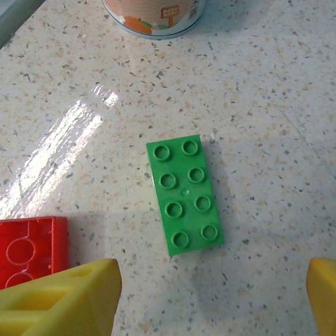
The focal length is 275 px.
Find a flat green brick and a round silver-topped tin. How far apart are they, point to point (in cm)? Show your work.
Flat green brick: at (185, 194), depth ~ 15.1 cm
Round silver-topped tin: at (153, 14), depth ~ 16.5 cm
Difference in the image plane ~ 11.0 cm
Depth difference = 16.5 - 15.1 = 1.4 cm
Straight-line distance = sqrt(difference in the image plane**2 + depth difference**2) = sqrt(11.0**2 + 1.4**2) = 11.1 cm
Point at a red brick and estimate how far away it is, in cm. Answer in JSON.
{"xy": [19, 252], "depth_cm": 13.2}
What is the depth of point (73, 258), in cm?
15.4
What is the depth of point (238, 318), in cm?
16.5
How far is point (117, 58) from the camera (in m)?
0.179
